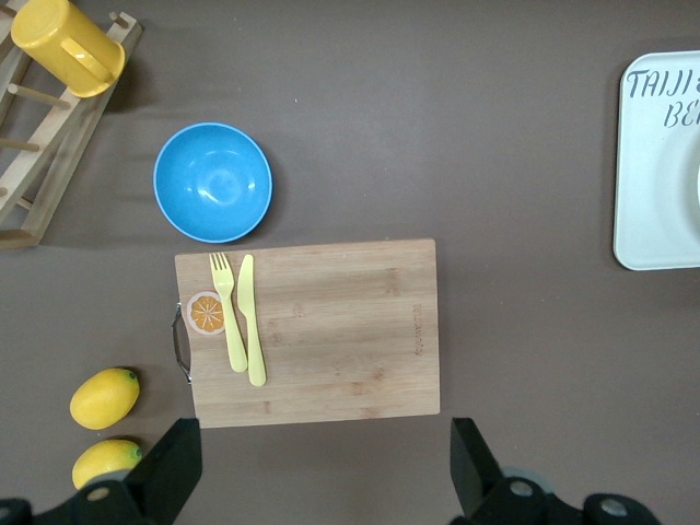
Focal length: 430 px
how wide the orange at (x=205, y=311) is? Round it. 0.05 m
